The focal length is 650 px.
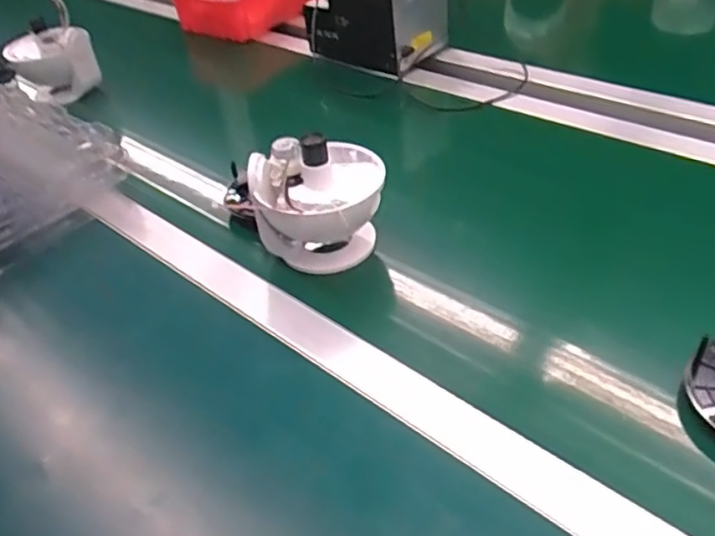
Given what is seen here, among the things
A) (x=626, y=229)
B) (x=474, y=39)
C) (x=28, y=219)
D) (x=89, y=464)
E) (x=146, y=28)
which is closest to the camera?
(x=89, y=464)

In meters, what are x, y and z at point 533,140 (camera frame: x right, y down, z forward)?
(0.280, -0.203, 1.038)

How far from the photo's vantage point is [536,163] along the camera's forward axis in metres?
1.052

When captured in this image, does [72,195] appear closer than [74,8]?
Yes

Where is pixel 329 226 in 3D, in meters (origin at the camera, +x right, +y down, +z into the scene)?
(-0.023, -0.035, 0.547)

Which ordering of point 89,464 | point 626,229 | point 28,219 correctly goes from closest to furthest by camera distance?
point 89,464 < point 28,219 < point 626,229

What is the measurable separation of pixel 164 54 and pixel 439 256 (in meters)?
0.669

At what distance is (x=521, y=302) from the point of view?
3.654 feet

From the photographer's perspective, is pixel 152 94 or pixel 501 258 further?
pixel 152 94

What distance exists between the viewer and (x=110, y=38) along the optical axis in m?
1.110

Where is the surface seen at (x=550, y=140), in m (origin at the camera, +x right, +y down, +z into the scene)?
(0.310, -0.205, 1.051)

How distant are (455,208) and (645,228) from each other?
0.302 metres

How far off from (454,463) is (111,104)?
96.5 centimetres

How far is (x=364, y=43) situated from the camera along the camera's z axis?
96.4 centimetres

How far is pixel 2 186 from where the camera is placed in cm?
69.6

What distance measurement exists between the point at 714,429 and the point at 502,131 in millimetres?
681

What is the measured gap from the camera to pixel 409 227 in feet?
3.566

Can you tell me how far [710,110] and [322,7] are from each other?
0.551m

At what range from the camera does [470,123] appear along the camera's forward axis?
3.319 feet

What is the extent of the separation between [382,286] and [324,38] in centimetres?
50.3

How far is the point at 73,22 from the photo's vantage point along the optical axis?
1080mm

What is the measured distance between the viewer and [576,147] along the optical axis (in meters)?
1.053

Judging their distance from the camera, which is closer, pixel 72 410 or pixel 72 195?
pixel 72 410
